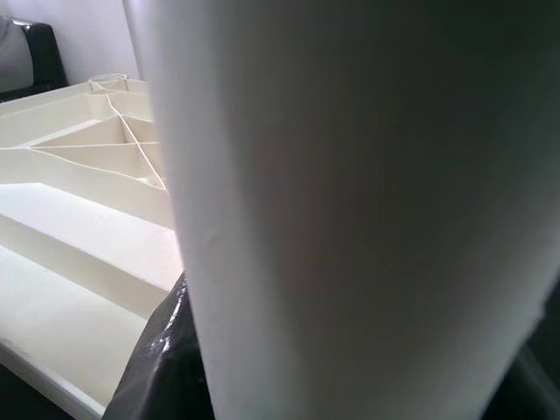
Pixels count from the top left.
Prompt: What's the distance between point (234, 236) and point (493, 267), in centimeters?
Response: They're about 3.9 cm apart.

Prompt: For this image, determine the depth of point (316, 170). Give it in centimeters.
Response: That's 5.0 cm.

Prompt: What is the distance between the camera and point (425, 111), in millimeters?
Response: Point (425, 111) sits about 46 mm away.

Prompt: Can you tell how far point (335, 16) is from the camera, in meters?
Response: It's 0.044 m away.

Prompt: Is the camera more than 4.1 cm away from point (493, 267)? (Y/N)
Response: Y.

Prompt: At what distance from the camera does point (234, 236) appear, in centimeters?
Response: 5.6 cm, roughly.

